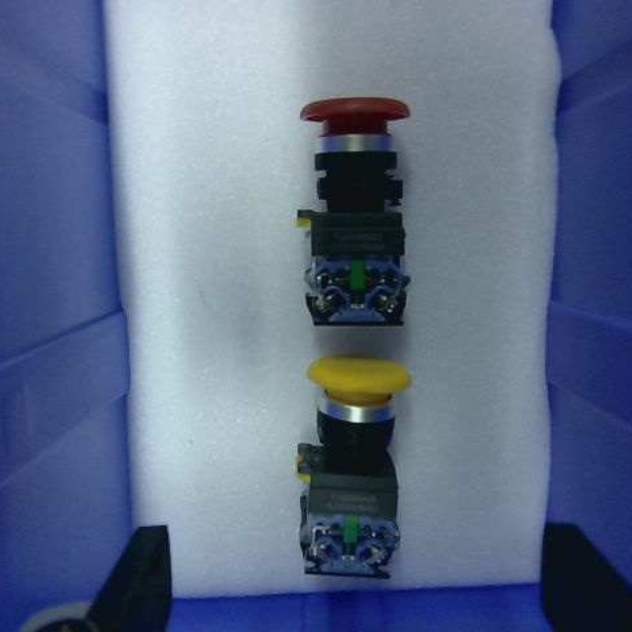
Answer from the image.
lateral/vertical alignment correction for the white foam at (212, 79)
[cm] Roughly is fine. Don't use digits. left by five centimetres / up by fourteen centimetres
Would the white foam at (212, 79) remain out ahead of the end effector after it moves 4.1 centimetres forward? (yes/no) yes
